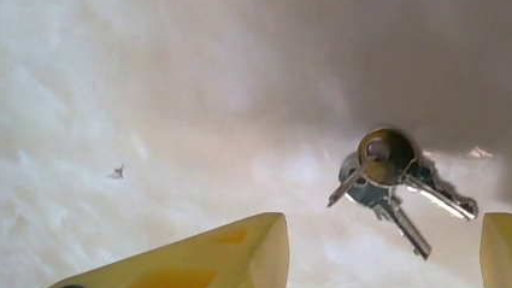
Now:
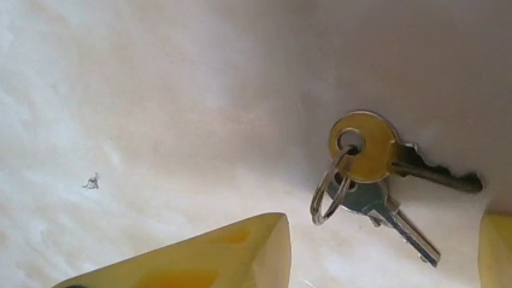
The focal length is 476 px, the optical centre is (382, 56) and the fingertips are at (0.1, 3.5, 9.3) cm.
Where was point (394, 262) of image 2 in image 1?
[385, 250]
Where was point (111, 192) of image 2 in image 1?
[134, 182]
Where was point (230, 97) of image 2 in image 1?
[252, 100]
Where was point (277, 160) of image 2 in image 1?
[290, 157]
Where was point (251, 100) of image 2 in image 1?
[270, 103]
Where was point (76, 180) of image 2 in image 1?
[102, 169]
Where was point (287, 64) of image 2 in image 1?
[304, 74]
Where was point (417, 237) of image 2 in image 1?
[413, 232]
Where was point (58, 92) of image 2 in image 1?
[96, 89]
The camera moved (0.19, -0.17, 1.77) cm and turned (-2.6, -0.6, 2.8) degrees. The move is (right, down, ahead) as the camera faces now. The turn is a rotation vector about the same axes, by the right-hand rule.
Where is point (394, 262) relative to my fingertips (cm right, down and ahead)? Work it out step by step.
Same point in image 1: (385, 250)
Lens distortion: small
Corrected for the turn = (385, 250) rotated by (2.6, 0.6, -2.8) degrees = (399, 225)
Shift in y = 225 - 262 = -37 px
Pixels from centre = 225 - 56 = 169 px
Depth = (focal length * move down - pixels from centre * move ahead) / shift = (476 * (-0.17) - 169 * 1.77) / (-37) = (-80.92 - 299.13) / (-37) = -380.05 / (-37) = 10.3 cm
Right of the camera = (x - centre x) * depth / focal length = (394 - 382) * 10.3 / 476 = 0.3 cm
Down from the camera = (y - centre y) * depth / focal length = (262 - 56) * 10.3 / 476 = 4.5 cm
From the fingertips = (right, down, depth) - fingertips = (0.3, 4.5, 10.3) - (0.1, 3.5, 9.3) = (0.2, 1.0, 1.0) cm
Between the fingers? maybe
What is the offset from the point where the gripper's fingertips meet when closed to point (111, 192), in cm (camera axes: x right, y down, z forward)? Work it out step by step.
Same point in image 1: (134, 182)
Lens distortion: small
Corrected for the turn = (134, 182) rotated by (2.6, 0.6, -2.8) degrees = (149, 170)
Shift in x = 149 - 111 = 38 px
Pixels from centre = 149 - 382 = -233 px
Depth = (focal length * move right - pixels from centre * move ahead) / shift = (476 * 0.19 - (-233) * 1.77) / 38 = (90.44 - (-412.41)) / 38 = 502.85 / 38 = 13.2 cm
Right of the camera = (x - centre x) * depth / focal length = (111 - 382) * 13.2 / 476 = -7.5 cm
Down from the camera = (y - centre y) * depth / focal length = (192 - 56) * 13.2 / 476 = 3.8 cm
From the fingertips = (right, down, depth) - fingertips = (-7.5, 3.8, 13.2) - (0.1, 3.5, 9.3) = (-7.6, 0.3, 3.9) cm
Between the fingers? no
